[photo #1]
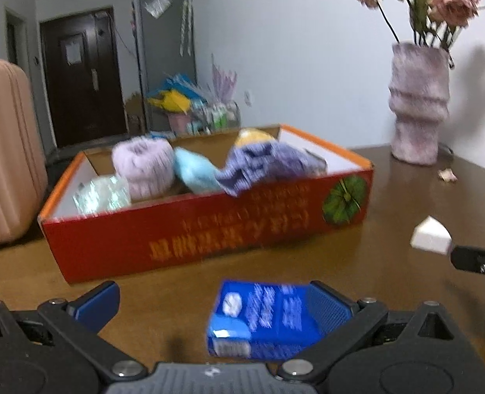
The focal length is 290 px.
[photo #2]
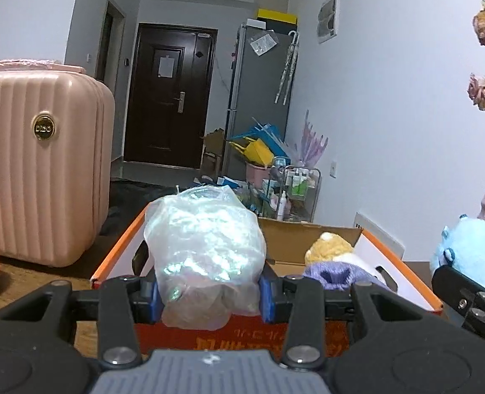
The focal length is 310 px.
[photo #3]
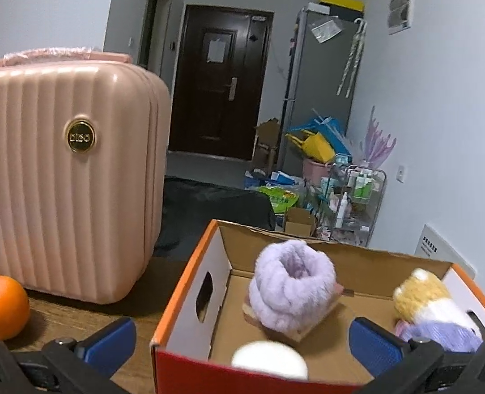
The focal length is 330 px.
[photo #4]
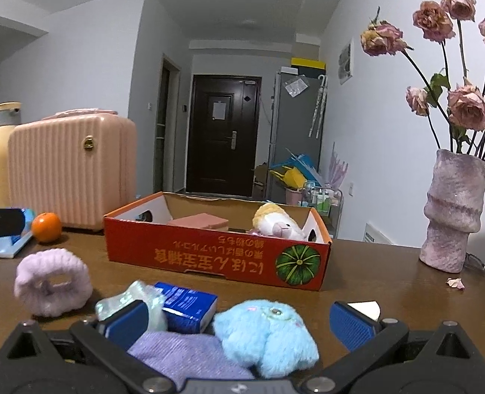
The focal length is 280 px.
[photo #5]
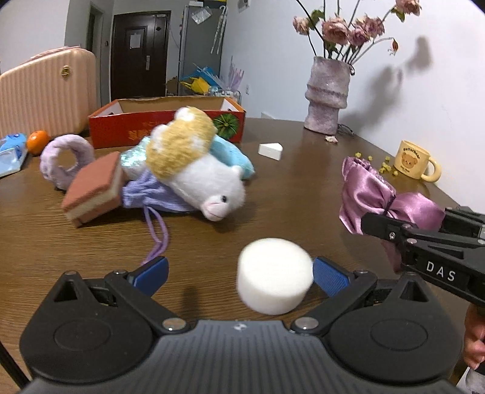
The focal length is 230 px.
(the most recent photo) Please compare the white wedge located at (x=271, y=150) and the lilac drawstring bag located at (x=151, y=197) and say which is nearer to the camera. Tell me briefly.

The lilac drawstring bag.

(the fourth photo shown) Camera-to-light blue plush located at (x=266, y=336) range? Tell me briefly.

I'd estimate 0.204 metres.

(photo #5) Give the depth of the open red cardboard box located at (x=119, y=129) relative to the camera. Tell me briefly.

Approximately 0.386 metres.

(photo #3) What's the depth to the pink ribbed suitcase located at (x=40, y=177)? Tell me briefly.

About 0.252 metres.

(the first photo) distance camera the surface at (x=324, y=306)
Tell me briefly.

Estimated at 0.120 metres.

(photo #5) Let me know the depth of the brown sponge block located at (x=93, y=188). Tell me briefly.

It's 0.196 metres away.

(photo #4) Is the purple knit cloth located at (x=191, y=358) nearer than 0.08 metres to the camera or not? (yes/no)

no

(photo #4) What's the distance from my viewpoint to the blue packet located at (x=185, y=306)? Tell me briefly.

0.251 metres from the camera.

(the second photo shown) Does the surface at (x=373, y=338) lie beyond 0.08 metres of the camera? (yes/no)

no

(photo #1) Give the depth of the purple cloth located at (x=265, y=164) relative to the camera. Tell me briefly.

0.207 metres or so.

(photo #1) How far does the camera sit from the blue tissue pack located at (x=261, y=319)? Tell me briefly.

0.165 metres or so.

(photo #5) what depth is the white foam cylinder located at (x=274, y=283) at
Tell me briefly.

About 0.149 metres.

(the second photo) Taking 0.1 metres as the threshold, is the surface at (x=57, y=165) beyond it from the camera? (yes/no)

yes

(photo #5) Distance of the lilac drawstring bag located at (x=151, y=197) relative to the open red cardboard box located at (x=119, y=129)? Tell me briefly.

They're about 0.252 metres apart.

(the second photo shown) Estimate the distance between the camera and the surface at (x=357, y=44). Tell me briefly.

It's 1.520 metres away.

